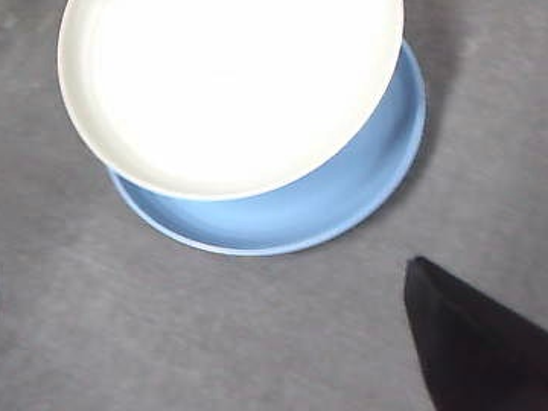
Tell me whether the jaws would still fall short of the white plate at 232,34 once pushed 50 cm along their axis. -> Nope
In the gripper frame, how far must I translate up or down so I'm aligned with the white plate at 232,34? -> 2.8 cm down
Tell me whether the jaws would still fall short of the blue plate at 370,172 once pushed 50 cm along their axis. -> Nope
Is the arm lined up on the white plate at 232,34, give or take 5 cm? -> Yep
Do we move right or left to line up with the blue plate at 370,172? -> Right
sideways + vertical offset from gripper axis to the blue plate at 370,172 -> 10.1 cm right and 10.5 cm down
